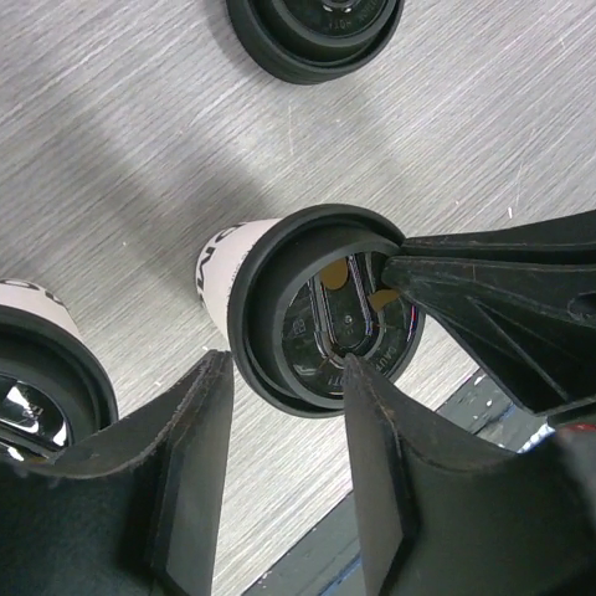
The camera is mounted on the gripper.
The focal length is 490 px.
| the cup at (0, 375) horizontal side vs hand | Left. |
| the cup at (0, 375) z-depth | 14.2 centimeters. |
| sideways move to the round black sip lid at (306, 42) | Right by 0.9 centimeters. |
